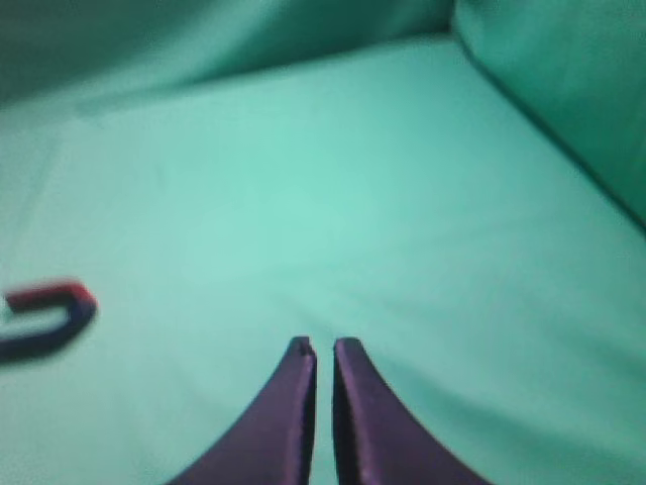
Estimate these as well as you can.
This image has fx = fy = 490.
Out of pixel (169, 264) and pixel (87, 95), closest to the camera is pixel (169, 264).
The real-world distance between pixel (113, 22) and pixel (422, 141) is approximately 0.465 meters.
Along the camera's viewing axis, pixel (160, 366) is 0.402 meters out.
The camera depth at pixel (543, 209) is 0.464 meters.
The actual distance between pixel (169, 264) and pixel (87, 95) is close to 0.407 meters.
The distance from the camera to pixel (422, 141) is 0.569 meters.
As the crow flies, pixel (160, 366) to pixel (414, 277) is 0.223 meters.
Pixel (113, 22) has a depth from the camera of 0.696 meters.
